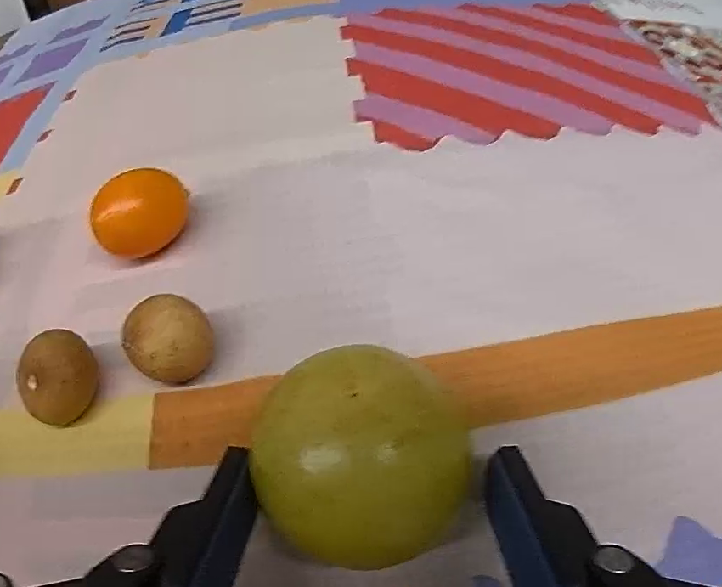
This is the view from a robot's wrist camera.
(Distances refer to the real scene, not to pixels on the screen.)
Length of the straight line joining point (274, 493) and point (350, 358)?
Around 32 mm, point to point.
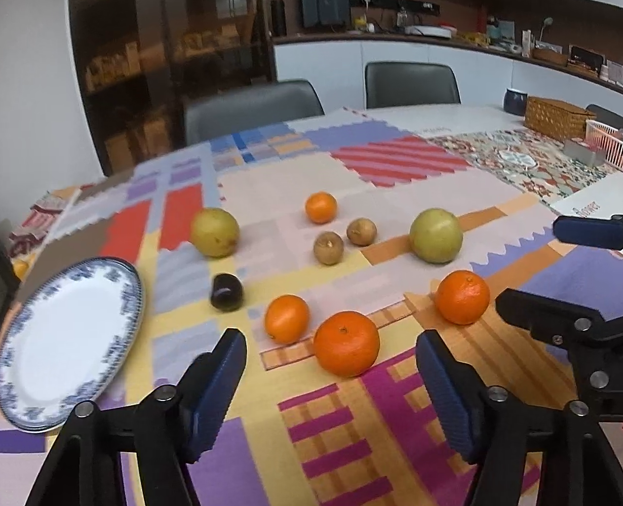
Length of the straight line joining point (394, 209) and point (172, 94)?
Around 1227 mm, point to point.
